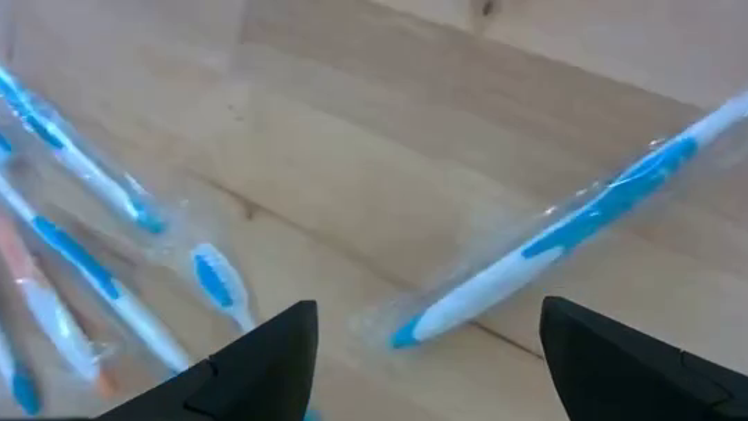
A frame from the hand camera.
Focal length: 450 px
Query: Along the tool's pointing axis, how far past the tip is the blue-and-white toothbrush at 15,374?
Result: 11 cm
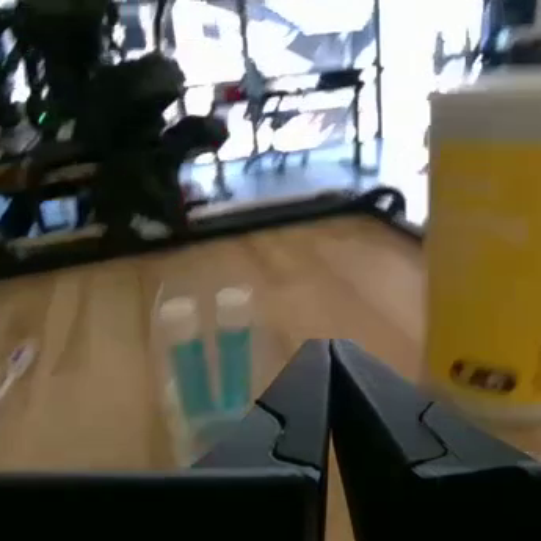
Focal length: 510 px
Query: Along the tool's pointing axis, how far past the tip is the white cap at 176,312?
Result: 20 cm
